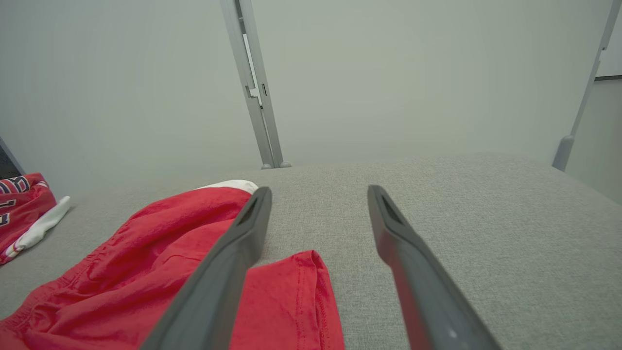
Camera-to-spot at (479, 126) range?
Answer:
72.5 cm.
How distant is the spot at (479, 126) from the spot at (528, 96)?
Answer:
15.0 cm.
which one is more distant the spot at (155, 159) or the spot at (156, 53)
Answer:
The spot at (155, 159).
